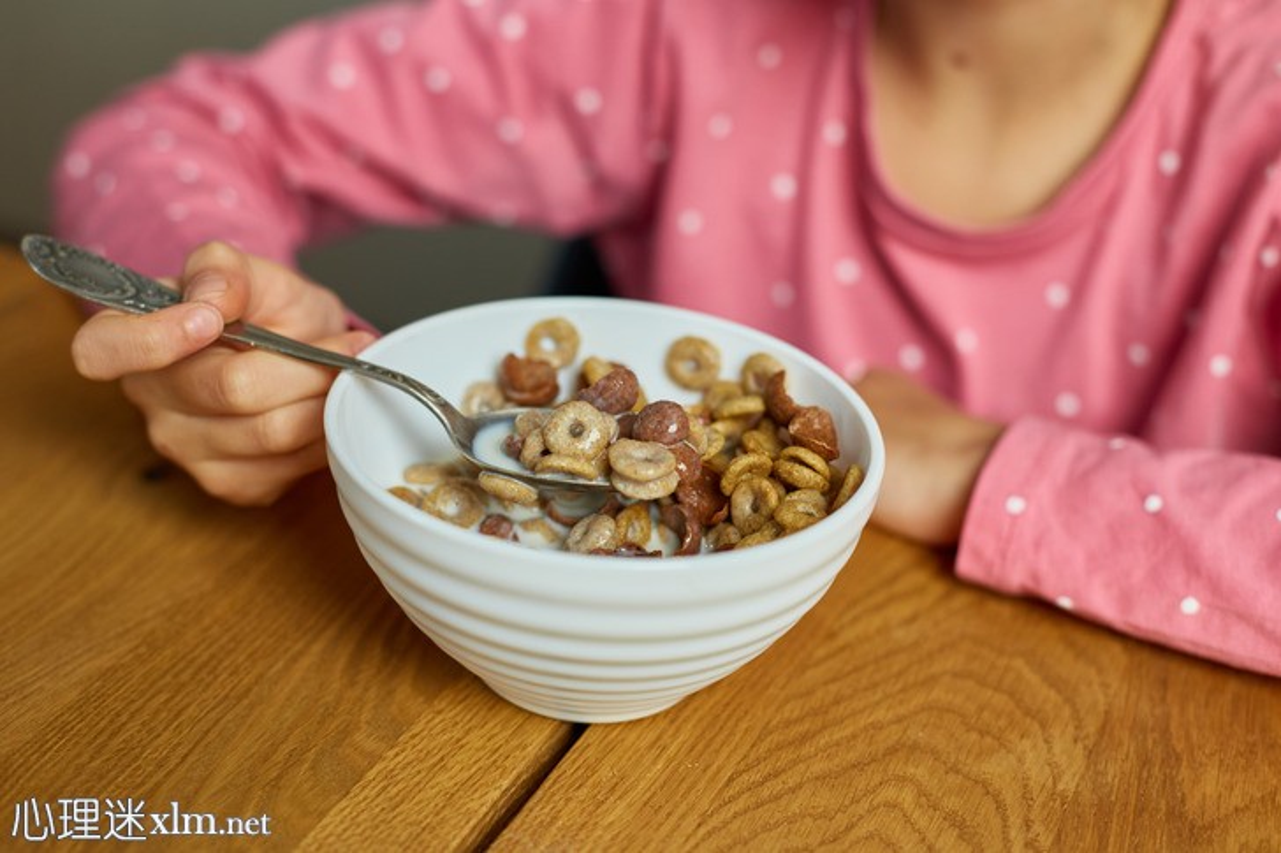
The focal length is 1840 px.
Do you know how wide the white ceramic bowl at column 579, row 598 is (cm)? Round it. 12 centimeters.
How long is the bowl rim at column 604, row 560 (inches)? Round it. 5 inches.
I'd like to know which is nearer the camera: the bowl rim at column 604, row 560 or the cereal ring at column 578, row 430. The bowl rim.
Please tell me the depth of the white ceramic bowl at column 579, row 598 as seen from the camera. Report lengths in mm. 427 millimeters.
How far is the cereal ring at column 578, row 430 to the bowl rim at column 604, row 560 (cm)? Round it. 7 centimeters.
